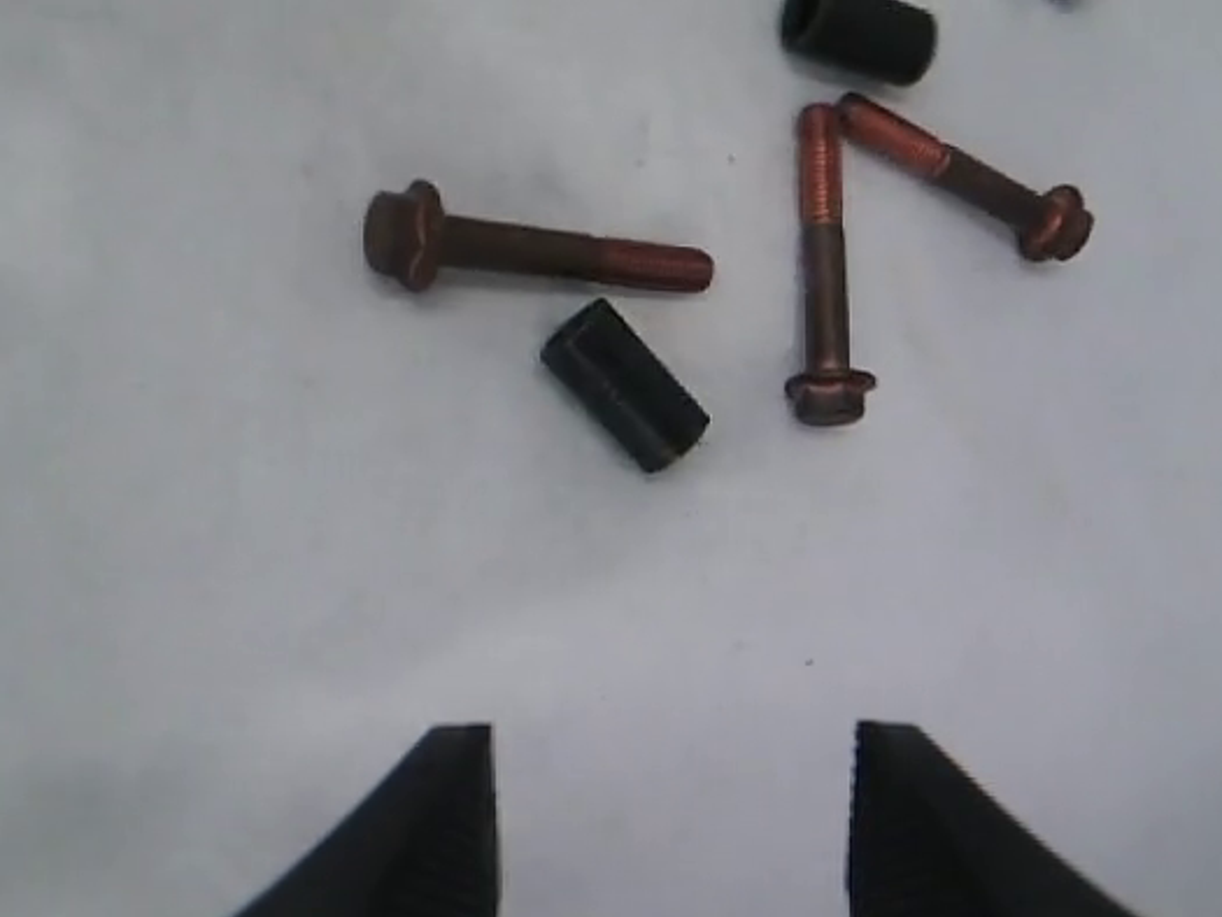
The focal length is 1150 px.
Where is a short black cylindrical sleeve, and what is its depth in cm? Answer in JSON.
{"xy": [622, 385], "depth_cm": 22.4}
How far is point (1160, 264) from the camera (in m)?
0.32
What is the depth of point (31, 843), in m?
0.19
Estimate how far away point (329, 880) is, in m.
0.09
